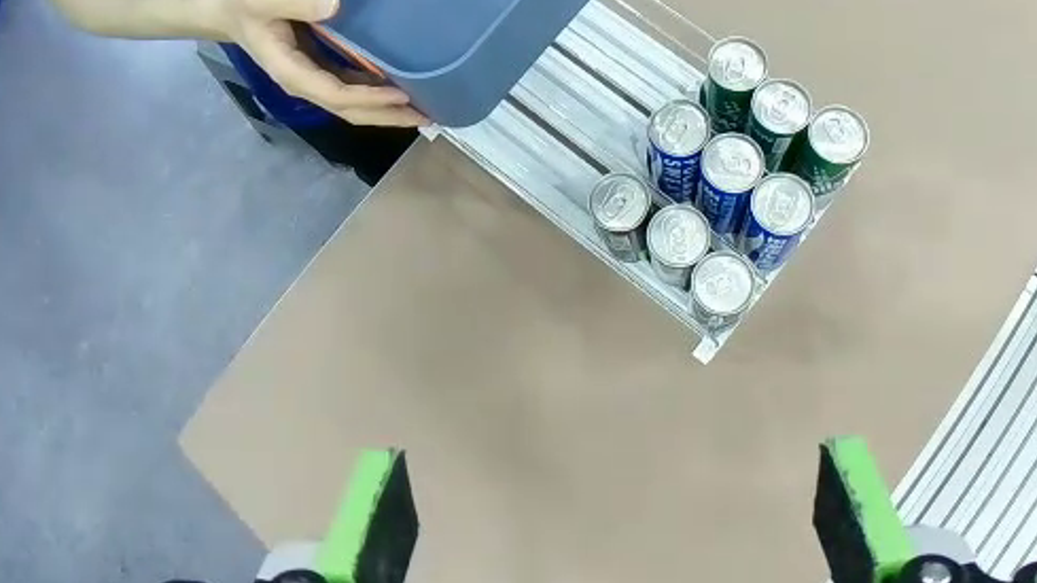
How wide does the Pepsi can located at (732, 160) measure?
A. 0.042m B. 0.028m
A. 0.042m
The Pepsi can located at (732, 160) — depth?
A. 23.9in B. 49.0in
A. 23.9in
